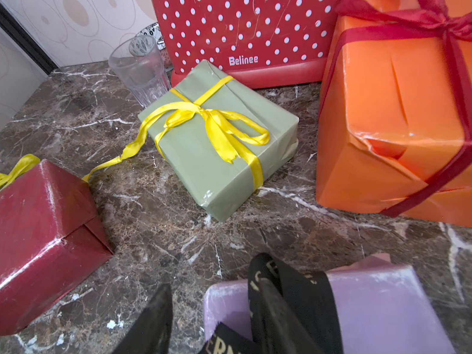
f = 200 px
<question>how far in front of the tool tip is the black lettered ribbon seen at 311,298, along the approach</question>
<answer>1.3 centimeters</answer>
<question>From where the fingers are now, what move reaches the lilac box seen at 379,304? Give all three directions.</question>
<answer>right 9.3 centimeters, down 2.3 centimeters, forward 1.0 centimeters</answer>
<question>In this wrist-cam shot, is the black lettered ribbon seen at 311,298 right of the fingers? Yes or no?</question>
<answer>yes</answer>
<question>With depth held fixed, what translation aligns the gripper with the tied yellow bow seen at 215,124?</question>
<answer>left 0.1 centimeters, up 3.9 centimeters</answer>
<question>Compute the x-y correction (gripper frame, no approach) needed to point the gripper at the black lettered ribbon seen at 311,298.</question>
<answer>right 5.5 centimeters, down 2.2 centimeters</answer>
